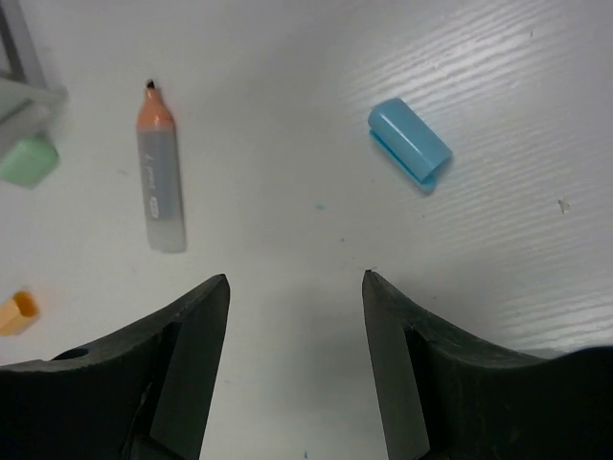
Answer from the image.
Prompt: Depth estimate for the spot at x=462, y=102, please.
Response: approx. 17.7 centimeters

Prompt: Depth estimate for the spot at x=348, y=261, please.
Response: approx. 20.7 centimeters

Prompt: Depth estimate for the spot at x=279, y=27, please.
Response: approx. 20.3 centimeters

